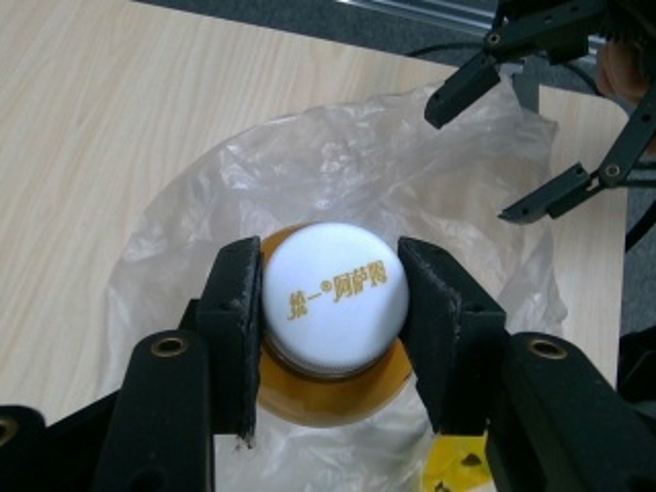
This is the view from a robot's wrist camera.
the white cap grasp width: 3.0 centimetres
the white cap depth (from camera): 9.0 centimetres
